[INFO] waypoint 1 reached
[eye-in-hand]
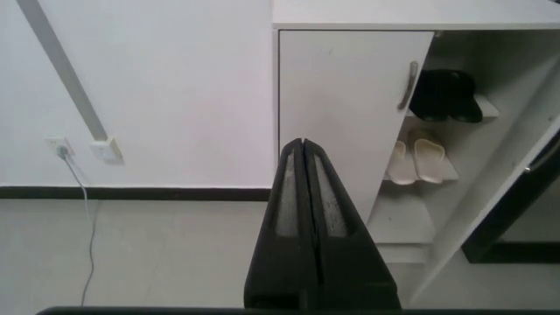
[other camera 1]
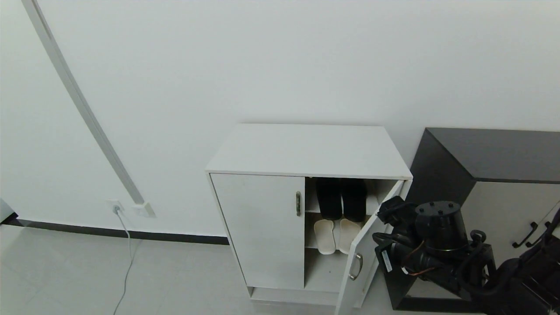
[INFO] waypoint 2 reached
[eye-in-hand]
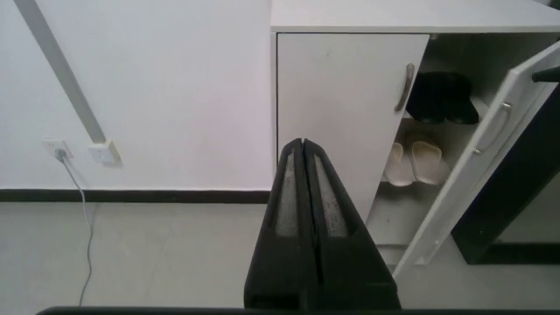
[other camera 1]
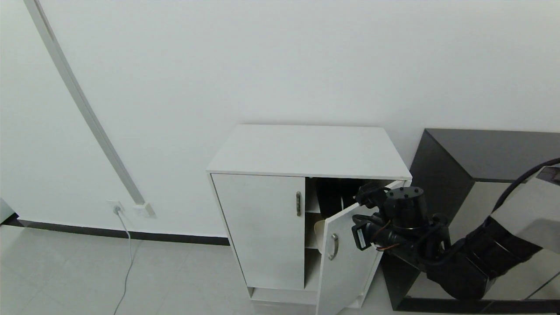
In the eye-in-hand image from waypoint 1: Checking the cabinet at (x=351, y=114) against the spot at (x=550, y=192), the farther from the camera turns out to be the spot at (x=550, y=192).
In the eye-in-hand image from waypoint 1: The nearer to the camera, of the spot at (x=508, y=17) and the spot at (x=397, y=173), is the spot at (x=508, y=17).
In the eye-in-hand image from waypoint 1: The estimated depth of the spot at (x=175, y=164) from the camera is 42.5 inches.
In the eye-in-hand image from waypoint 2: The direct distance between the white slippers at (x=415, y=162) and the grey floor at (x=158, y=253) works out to 37.0 inches.
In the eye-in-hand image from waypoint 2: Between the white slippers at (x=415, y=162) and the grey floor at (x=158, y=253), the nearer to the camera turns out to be the white slippers.
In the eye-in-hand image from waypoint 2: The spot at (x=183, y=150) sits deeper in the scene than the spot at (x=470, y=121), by 15.2 inches.
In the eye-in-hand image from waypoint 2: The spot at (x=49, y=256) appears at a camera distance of 40.8 inches.
